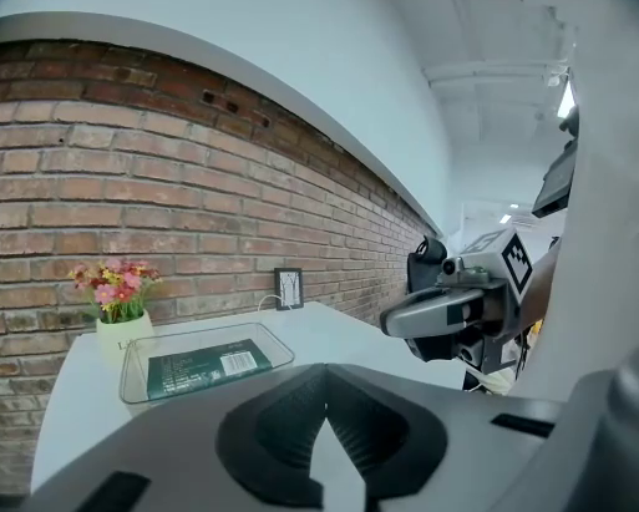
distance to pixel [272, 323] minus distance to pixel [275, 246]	-12.2 cm
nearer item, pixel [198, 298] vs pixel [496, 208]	pixel [198, 298]
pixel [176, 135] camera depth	37.4 cm
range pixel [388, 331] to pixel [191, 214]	52.0 cm
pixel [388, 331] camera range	15.7 cm
